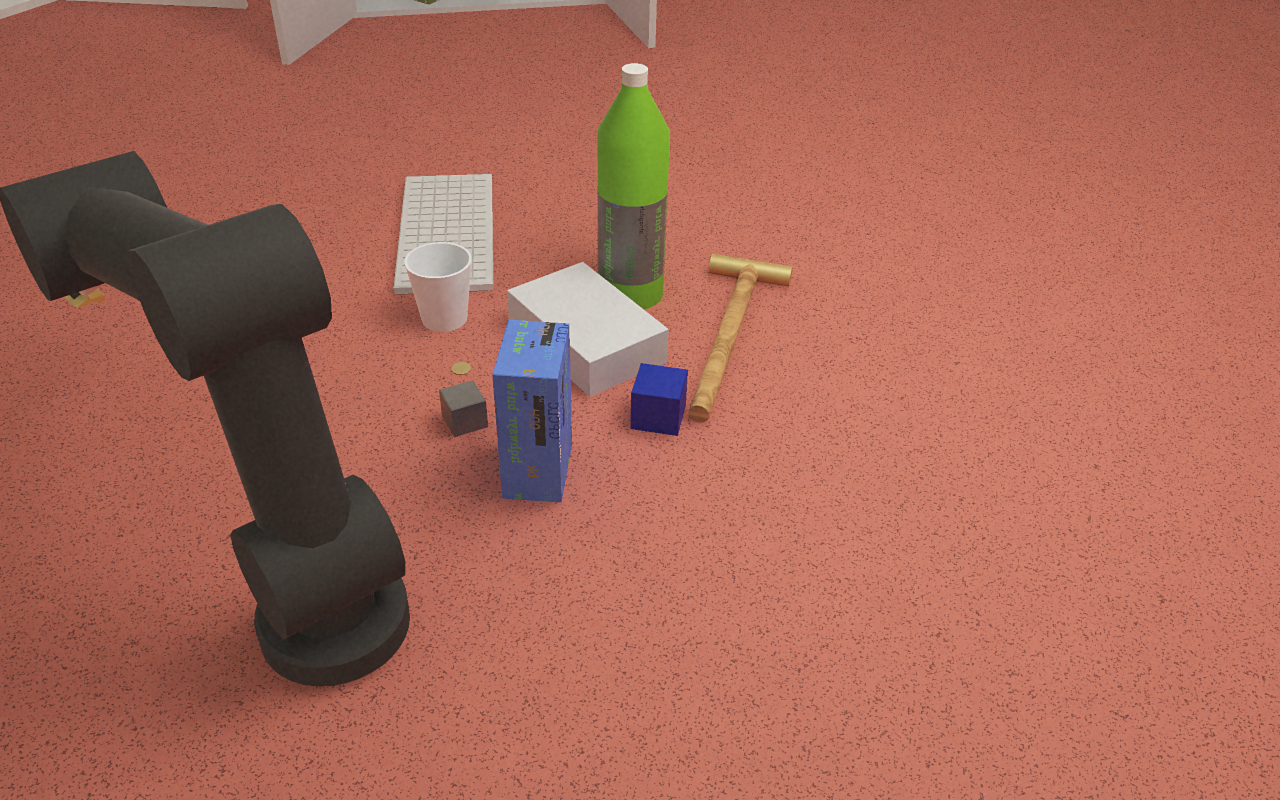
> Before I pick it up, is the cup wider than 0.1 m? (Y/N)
N.
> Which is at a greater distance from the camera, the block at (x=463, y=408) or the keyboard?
The farther one is the keyboard.
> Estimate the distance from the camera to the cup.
1.36 m or so.
